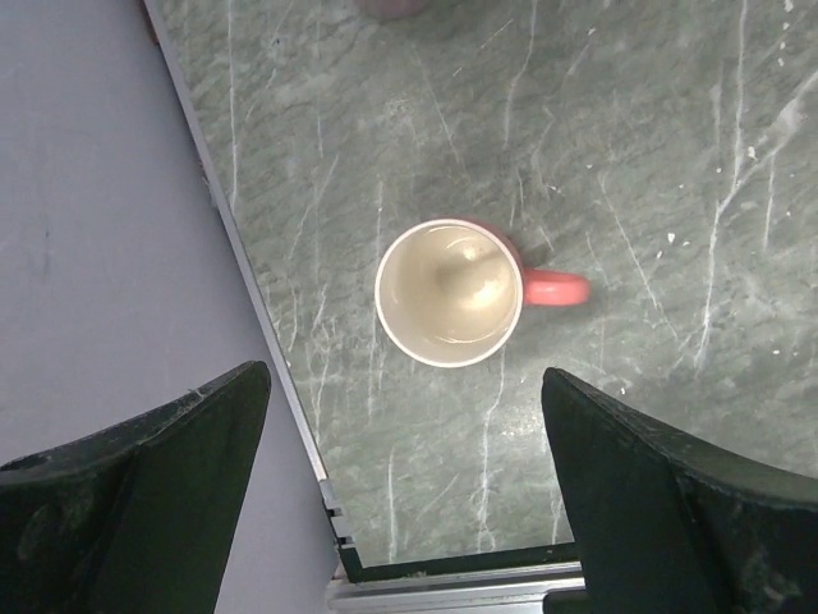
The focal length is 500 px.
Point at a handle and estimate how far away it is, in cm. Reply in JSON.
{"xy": [552, 288], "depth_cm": 27.0}
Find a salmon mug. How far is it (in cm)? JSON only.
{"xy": [453, 280], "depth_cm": 37.4}
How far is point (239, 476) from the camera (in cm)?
12.7
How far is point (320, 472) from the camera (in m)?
0.452
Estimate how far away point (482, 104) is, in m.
0.346
